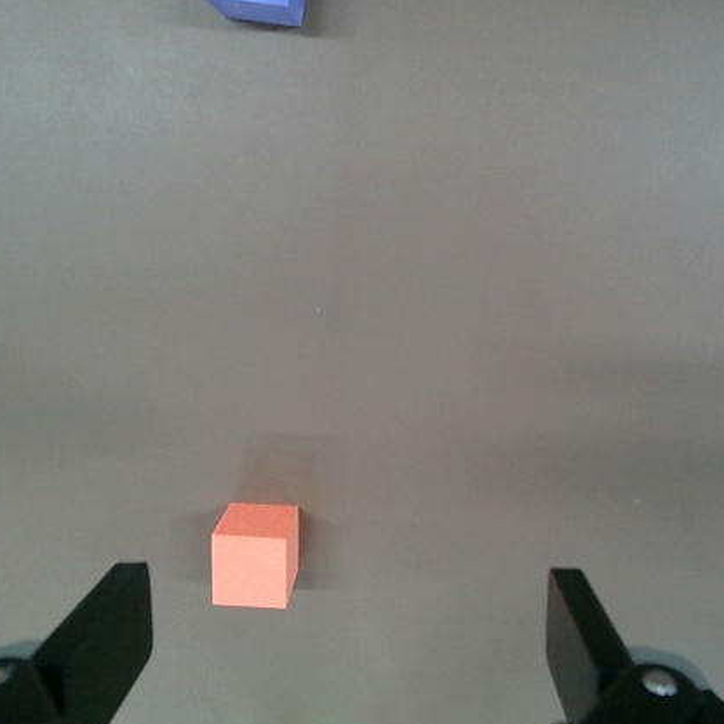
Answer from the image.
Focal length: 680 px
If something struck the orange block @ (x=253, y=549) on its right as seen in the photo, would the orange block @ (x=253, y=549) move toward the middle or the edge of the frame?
The edge.
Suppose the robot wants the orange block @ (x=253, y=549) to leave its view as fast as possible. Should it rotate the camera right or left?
Right.
